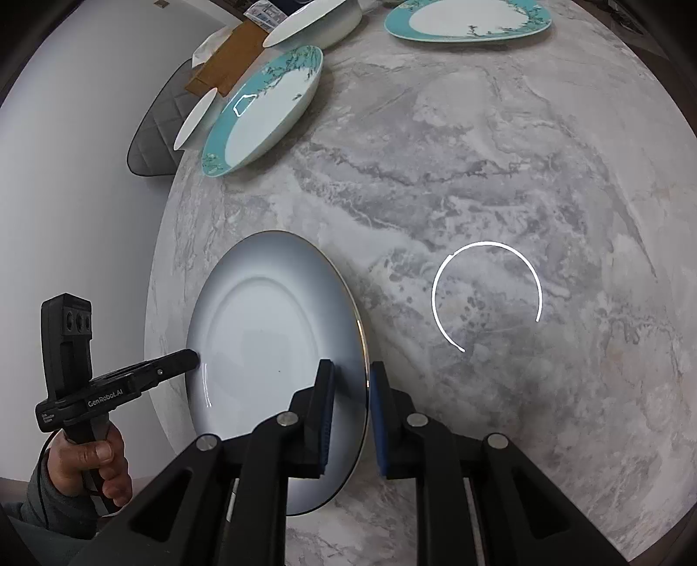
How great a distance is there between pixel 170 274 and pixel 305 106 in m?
0.314

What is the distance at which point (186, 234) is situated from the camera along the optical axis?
332mm

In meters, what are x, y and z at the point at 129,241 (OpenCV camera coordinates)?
(-0.748, -0.204, 0.661)

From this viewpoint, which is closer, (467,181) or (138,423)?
(467,181)

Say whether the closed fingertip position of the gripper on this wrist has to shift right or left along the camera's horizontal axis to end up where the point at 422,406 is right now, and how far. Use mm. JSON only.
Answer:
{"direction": "right", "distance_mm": 39}

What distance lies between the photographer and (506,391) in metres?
0.112

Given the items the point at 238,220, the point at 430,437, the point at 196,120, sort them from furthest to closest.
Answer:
the point at 196,120, the point at 238,220, the point at 430,437

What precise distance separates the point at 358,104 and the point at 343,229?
0.127 meters

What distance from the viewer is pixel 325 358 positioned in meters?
0.135

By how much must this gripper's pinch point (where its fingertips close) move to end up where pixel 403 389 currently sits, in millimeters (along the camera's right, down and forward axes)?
(29, 13, 13)

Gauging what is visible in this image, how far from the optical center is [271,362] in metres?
0.163

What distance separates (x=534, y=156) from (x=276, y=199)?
8.16 inches

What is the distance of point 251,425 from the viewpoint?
16.6 centimetres

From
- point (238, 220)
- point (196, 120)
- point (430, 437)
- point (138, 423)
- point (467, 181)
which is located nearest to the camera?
point (430, 437)

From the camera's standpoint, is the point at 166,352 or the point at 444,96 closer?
the point at 444,96

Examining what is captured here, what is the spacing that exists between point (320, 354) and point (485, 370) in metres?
0.086

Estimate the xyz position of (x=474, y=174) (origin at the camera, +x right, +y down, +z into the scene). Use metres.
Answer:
(0.074, -0.075, 0.134)

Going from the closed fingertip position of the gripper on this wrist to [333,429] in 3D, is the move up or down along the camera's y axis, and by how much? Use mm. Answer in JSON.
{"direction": "down", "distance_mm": 28}

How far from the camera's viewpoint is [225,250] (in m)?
0.258

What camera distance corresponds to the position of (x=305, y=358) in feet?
0.480

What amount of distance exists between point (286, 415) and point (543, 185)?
168 mm

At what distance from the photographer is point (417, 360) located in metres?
0.141

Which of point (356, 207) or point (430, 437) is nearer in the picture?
point (430, 437)

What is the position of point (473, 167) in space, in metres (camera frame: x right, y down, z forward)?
(0.074, -0.081, 0.134)

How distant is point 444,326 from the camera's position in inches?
5.33

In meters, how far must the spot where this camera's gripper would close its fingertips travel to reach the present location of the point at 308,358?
0.029

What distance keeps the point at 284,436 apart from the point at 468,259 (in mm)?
121
